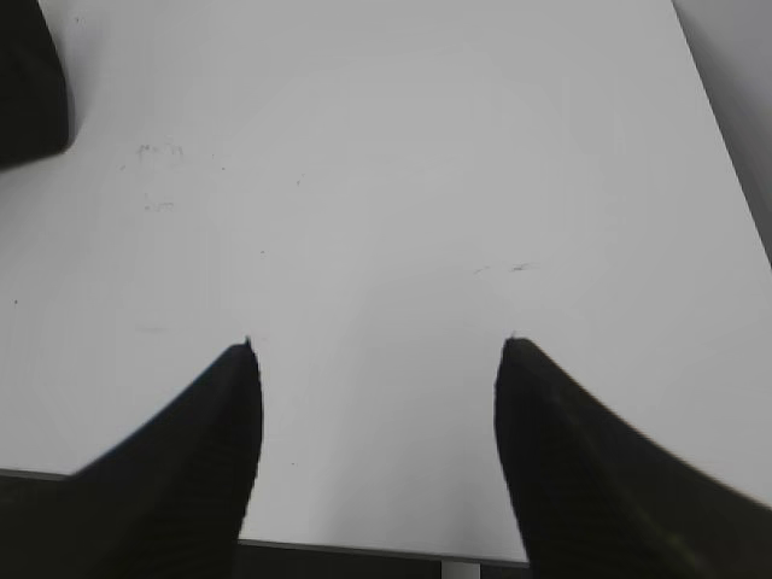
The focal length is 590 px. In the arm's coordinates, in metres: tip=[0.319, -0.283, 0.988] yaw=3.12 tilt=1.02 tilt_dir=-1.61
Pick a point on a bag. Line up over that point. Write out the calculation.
Bag: pixel (31, 85)
Going straight down, the gripper lands at: (363, 556)
Error right in the image ≈ -0.221 m
Error up in the image ≈ 0.279 m
Image right, in the arm's axes = (cos(yaw), sin(yaw)) = (cos(3.12), sin(3.12)) = (-1.000, 0.022)
Image up, in the arm's axes = (-sin(yaw), cos(yaw)) = (-0.022, -1.000)
Move = error right × image right + error up × image up = -0.221 × (-1.000, 0.022) + 0.279 × (-0.022, -1.000) = (0.215, -0.284) m
Goal = tip + move = (0.319, -0.283) + (0.215, -0.284) = (0.534, -0.567) m
Distance to move = √(0.215² + (-0.284)²) = 0.356 m
Lined up before moving (within 0.02 m)? 0.356 ≥ 0.02, so no
